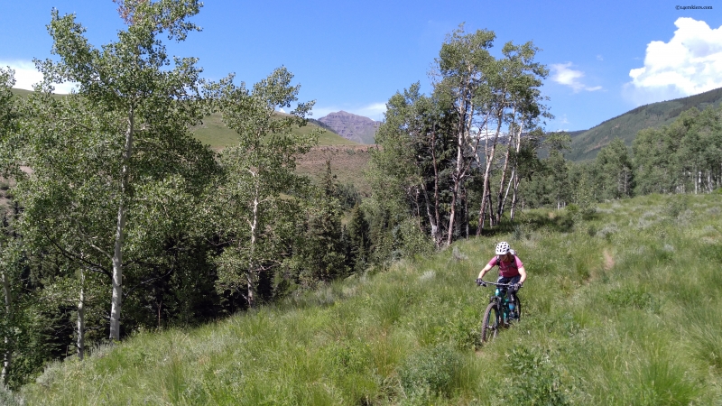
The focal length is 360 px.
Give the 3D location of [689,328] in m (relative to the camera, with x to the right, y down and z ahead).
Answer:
(4.04, 1.55, 4.46)

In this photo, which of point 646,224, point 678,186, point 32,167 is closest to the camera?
point 32,167

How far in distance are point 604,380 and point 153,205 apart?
10953mm

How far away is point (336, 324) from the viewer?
6691 mm

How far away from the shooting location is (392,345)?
533 centimetres

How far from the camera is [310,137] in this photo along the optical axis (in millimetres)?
15117

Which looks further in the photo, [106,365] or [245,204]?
[245,204]

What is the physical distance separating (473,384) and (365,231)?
206 ft

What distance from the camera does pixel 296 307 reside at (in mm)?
9281

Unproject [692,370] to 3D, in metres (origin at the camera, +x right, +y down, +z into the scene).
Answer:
(3.25, 1.64, 3.56)

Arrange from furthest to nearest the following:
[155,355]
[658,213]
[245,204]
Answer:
1. [658,213]
2. [245,204]
3. [155,355]

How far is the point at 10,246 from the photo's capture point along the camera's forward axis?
11164 millimetres

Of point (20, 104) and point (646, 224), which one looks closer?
point (20, 104)

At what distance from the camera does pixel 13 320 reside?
12.6 meters

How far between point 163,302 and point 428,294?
23089mm

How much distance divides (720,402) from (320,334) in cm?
515

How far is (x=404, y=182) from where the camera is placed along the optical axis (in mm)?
23672

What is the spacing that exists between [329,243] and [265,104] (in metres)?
32.8

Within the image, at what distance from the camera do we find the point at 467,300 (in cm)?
739

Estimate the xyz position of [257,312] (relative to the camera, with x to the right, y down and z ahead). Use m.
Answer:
(-2.54, 2.69, 8.91)

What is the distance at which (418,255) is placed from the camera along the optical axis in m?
16.2

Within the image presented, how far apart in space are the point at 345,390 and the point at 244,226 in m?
11.8

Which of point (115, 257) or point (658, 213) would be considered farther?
point (658, 213)
